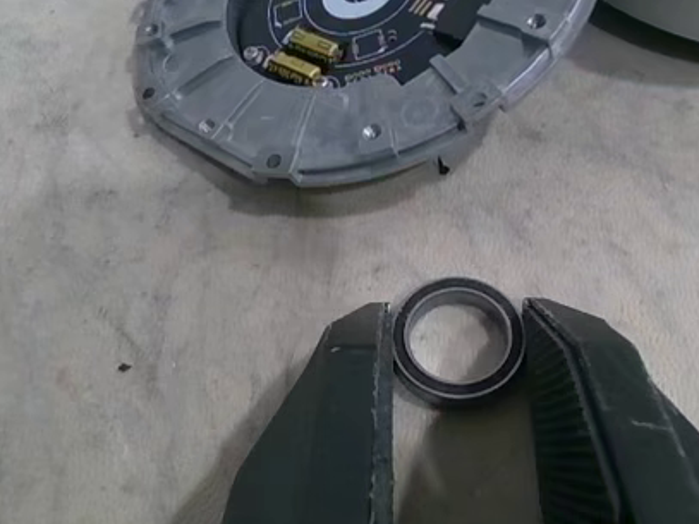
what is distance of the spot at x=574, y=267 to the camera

10.7cm.

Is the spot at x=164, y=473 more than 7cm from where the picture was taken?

Yes.

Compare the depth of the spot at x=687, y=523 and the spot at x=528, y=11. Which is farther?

The spot at x=528, y=11.

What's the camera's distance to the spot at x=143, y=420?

10.1cm.

